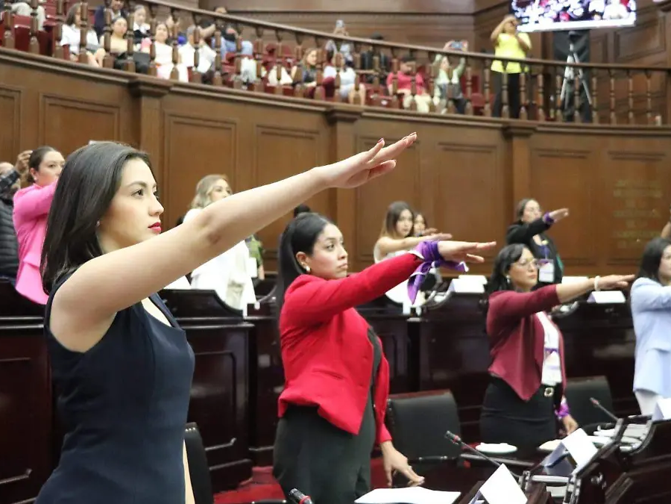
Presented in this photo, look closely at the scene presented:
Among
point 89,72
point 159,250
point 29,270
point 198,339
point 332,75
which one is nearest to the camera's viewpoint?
point 159,250

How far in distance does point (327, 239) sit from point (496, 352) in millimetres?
1327

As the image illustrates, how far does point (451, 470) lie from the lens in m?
2.62

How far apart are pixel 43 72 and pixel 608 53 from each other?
6.46 meters

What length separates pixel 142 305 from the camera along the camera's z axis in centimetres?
127

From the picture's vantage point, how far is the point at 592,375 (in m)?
6.17

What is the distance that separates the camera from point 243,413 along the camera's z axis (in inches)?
179

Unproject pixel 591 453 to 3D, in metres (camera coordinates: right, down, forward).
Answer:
(0.66, 0.52, 2.26)

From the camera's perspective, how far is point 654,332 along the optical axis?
4.26m

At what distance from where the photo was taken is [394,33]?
1151 centimetres

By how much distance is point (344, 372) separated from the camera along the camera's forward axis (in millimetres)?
2328

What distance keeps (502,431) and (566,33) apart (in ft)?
23.3

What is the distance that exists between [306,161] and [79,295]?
6857 mm

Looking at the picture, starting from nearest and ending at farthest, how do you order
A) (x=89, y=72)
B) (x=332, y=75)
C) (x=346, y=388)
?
1. (x=346, y=388)
2. (x=89, y=72)
3. (x=332, y=75)

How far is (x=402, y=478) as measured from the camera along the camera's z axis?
2578mm

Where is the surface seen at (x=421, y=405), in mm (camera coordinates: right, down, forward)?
(320, 567, 3248)

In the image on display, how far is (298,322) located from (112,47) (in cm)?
531

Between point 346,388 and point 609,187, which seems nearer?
point 346,388

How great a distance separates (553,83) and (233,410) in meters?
6.45

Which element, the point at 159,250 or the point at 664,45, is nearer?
the point at 159,250

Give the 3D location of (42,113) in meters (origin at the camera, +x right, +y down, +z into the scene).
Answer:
(-2.12, -1.00, 6.42)

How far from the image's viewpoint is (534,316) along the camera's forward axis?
3557 millimetres

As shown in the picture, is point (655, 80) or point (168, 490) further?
point (655, 80)
